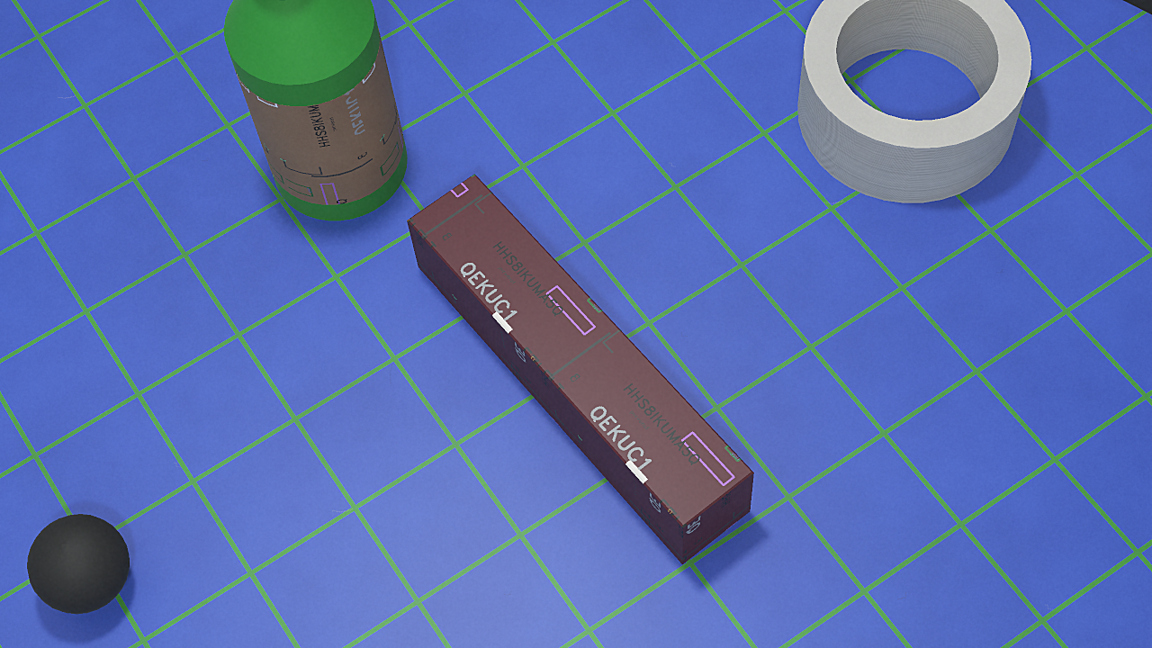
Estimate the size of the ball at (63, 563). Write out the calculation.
True size ≈ 4.2 cm
Endpoints: (27, 563), (129, 563)
Size in pixels = 129 − 27 = 102 px
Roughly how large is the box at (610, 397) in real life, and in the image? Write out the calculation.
True size ≈ 20.0 cm
Endpoints: (435, 201), (727, 528)
Size in pixels = √((727 − 435)² + (528 − 201)²) = 438 px
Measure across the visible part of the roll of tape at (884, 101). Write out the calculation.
True size ≈ 10.4 cm
Endpoints: (798, 101), (1021, 101)
Size in pixels = 1021 − 798 = 223 px
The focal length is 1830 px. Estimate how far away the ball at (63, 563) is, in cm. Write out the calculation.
Depth = focal length × true size ÷ size in pixels = 1830 × 4.2 ÷ 102 = 75.4 cm
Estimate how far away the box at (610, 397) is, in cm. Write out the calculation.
Depth = focal length × true size ÷ size in pixels = 1830 × 20.0 ÷ 438 = 83.6 cm
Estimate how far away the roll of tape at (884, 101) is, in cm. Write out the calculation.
Depth = focal length × true size ÷ size in pixels = 1830 × 10.4 ÷ 223 = 85.3 cm
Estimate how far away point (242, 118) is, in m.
0.922
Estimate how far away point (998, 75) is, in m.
0.855
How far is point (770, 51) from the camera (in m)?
0.926
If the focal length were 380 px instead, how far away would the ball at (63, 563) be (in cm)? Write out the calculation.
Depth = focal length × true size ÷ size in pixels = 380 × 4.2 ÷ 102 = 15.6 cm
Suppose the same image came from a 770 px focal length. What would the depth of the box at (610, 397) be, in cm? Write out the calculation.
Depth = focal length × true size ÷ size in pixels = 770 × 20.0 ÷ 438 = 35.2 cm
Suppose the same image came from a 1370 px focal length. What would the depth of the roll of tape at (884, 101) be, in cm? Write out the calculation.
Depth = focal length × true size ÷ size in pixels = 1370 × 10.4 ÷ 223 = 63.9 cm
